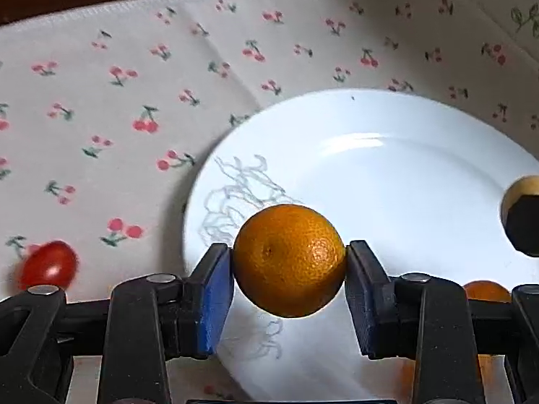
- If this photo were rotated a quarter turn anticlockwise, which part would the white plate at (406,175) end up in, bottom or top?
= top
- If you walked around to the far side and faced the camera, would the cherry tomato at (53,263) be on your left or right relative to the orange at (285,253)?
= right
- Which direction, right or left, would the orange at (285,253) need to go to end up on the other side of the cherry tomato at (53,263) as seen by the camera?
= left
